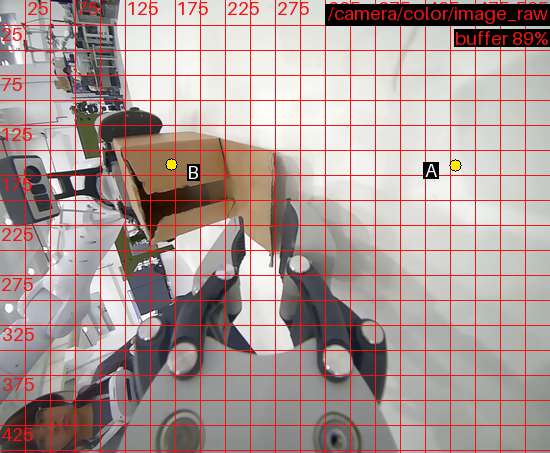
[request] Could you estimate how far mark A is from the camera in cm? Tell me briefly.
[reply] Mark A appears at a camera distance of 5.7 centimetres.
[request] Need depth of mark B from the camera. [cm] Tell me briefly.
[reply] From the viewpoint of this photo, mark B is 15.4 centimetres away.
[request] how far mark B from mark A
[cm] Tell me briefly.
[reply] Taking depth into account, mark B and mark A are 16.2 centimetres apart.
